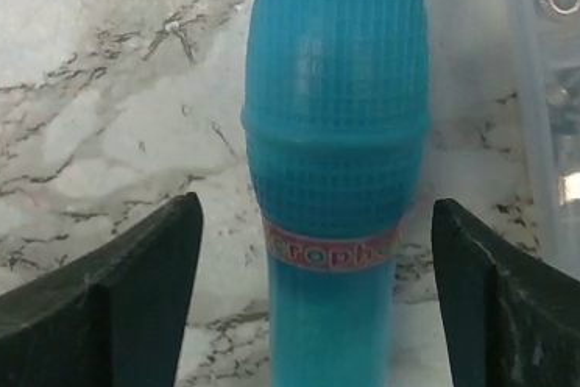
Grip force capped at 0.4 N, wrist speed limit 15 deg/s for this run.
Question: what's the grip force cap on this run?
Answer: 0.4 N

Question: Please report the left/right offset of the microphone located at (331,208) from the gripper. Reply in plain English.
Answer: I need to move sideways to line up with the microphone located at (331,208), and the move is 0.004 m to the right.

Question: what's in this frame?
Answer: A blue toy microphone lies on a marble-patterned surface between two dark gripper fingers, with part of a clear plastic container at the right edge.

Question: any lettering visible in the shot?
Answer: Yes, there is lettering on the reddish band.

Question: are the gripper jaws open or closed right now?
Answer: open

